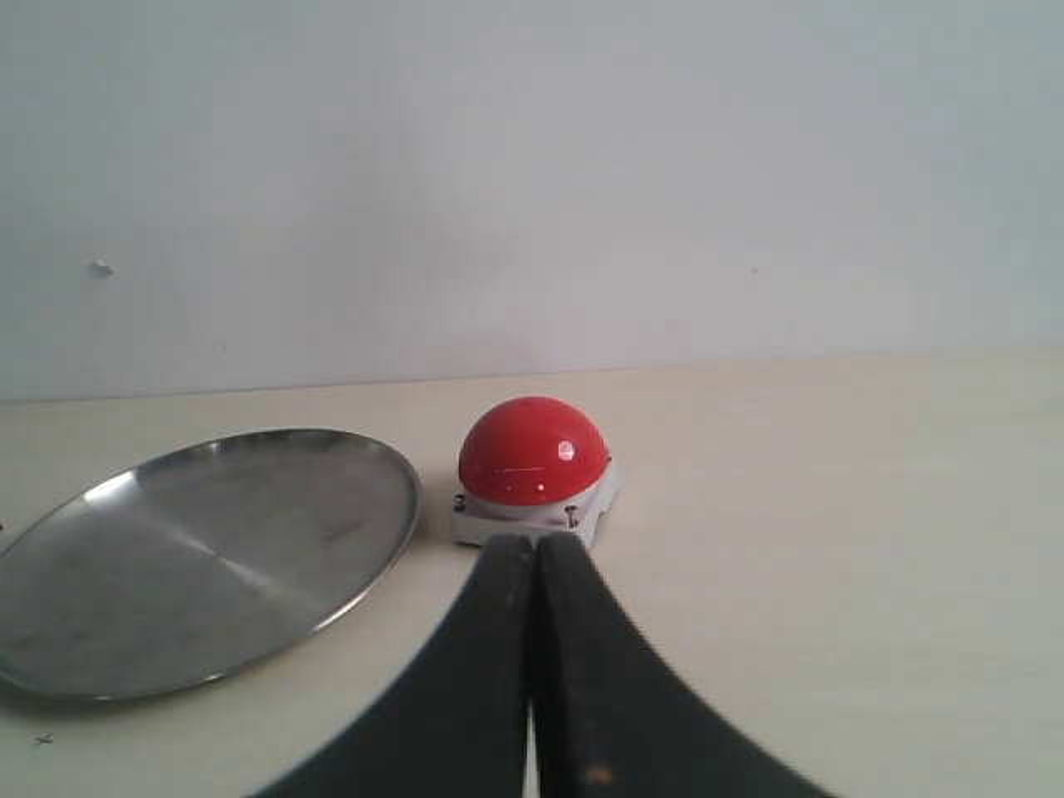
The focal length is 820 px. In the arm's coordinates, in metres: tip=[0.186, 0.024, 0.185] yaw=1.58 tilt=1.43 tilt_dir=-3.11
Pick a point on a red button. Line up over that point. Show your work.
Red button: at (534, 449)
Where the gripper would land: below the image
Error right in the image ≈ -0.015 m
Error up in the image ≈ 0.297 m
Image right, in the arm's axes = (cos(yaw), sin(yaw)) = (cos(1.58), sin(1.58)) = (-0.009, 1.000)
Image up, in the arm's axes = (-sin(yaw), cos(yaw)) = (-1.000, -0.009)
Move = error right × image right + error up × image up = -0.015 × (-0.009, 1.000) + 0.297 × (-1.000, -0.009) = (-0.297, -0.018) m
New position = tip + move = (0.186, 0.024) + (-0.297, -0.018) = (-0.111, 0.006) m
Distance to move = √((-0.297)² + (-0.018)²) = 0.298 m
Already lined up (within 0.02 m)? 0.298 ≥ 0.02, so no
